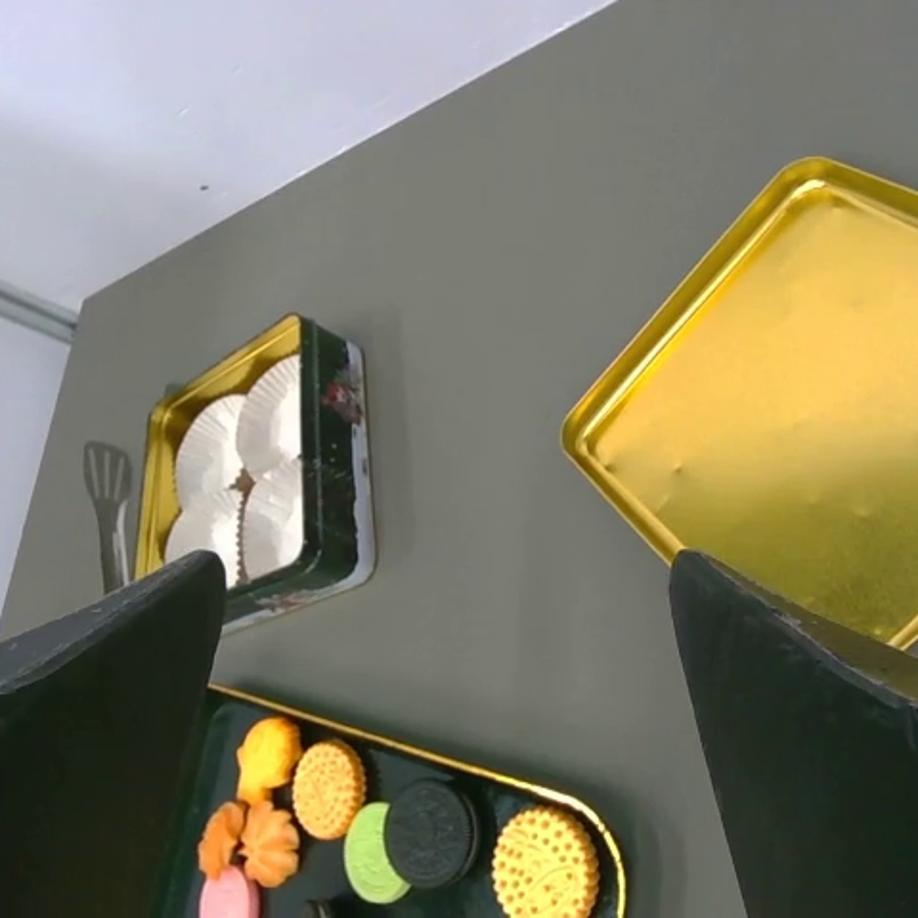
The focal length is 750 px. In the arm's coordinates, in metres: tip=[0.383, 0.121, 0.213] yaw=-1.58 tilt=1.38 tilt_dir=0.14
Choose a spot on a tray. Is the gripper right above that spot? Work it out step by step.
Tray: pixel (840, 415)
Where the gripper would land: (757, 692)
Offset right in the image ≈ 0.052 m
Offset up in the image ≈ 0.100 m
Image right, in the arm's axes = (cos(yaw), sin(yaw)) = (cos(-1.58), sin(-1.58)) = (-0.009, -1.000)
Image up, in the arm's axes = (-sin(yaw), cos(yaw)) = (1.000, -0.009)
Move = offset right * image right + offset up * image up = 0.052 * (-0.009, -1.000) + 0.100 * (1.000, -0.009) = (0.100, -0.053) m
Goal = tip + move = (0.383, 0.121) + (0.100, -0.053) = (0.483, 0.068) m
Distance to move = sqrt(0.100^2 + (-0.053)^2) = 0.113 m
Lined up (within 0.02 m)? 0.113 >= 0.02, so no
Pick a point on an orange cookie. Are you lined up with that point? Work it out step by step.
Orange cookie: pixel (331, 783)
Where the gripper would land: (757, 692)
Offset right in the image ≈ -0.222 m
Offset up in the image ≈ -0.027 m
Image right, in the arm's axes = (cos(yaw), sin(yaw)) = (cos(-1.58), sin(-1.58)) = (-0.009, -1.000)
Image up, in the arm's axes = (-sin(yaw), cos(yaw)) = (1.000, -0.009)
Move = offset right * image right + offset up * image up = -0.222 * (-0.009, -1.000) + (-0.027) * (1.000, -0.009) = (-0.025, 0.222) m
Goal = tip + move = (0.383, 0.121) + (-0.025, 0.222) = (0.358, 0.343) m
Distance to move = sqrt((-0.025)^2 + 0.222^2) = 0.223 m
Lined up (within 0.02 m)? 0.223 >= 0.02, so no
